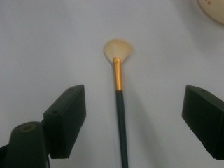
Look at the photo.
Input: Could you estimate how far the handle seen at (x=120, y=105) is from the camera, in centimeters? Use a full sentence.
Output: The range from the camera to the handle seen at (x=120, y=105) is 15.7 cm.
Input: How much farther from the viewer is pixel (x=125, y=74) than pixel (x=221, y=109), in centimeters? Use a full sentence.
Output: Pixel (x=125, y=74) sits deeper in the scene than pixel (x=221, y=109), by 10.2 cm.
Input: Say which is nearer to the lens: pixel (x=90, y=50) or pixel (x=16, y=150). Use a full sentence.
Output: Of the two, pixel (x=90, y=50) and pixel (x=16, y=150), the one nearest the camera is pixel (x=16, y=150).
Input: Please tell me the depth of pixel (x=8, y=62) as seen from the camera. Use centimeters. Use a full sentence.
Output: Pixel (x=8, y=62) sits 17.0 cm from the camera.
